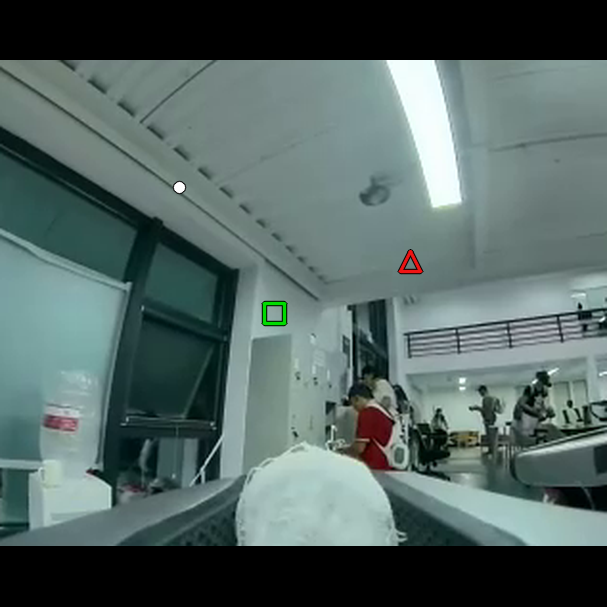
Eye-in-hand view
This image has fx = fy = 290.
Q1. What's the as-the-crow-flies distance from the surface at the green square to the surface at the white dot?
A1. 1.40 m

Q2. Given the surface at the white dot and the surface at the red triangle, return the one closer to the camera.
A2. The surface at the white dot

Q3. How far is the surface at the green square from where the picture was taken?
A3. 2.79 m

